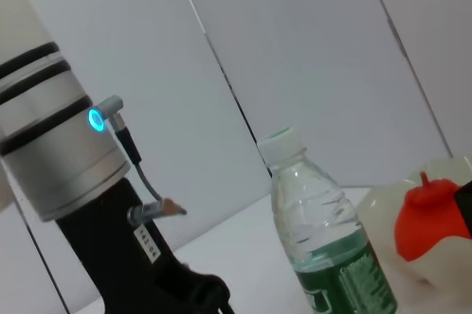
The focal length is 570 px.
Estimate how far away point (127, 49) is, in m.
0.953
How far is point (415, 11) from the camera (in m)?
0.616
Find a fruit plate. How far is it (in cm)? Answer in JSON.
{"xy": [388, 247], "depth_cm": 52.6}
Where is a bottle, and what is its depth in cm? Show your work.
Pixel: (326, 247)
Opposite edges: (284, 248), (357, 216)
Apparent size = √((357 − 284)² + (248 − 216)²) = 80 px
True size ≈ 5.8 cm
Depth = focal length × true size ÷ apparent size = 570 × 5.8 ÷ 80 = 41.3 cm
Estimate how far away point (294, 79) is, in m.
0.851
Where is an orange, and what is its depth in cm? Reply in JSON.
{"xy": [430, 218], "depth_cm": 48.4}
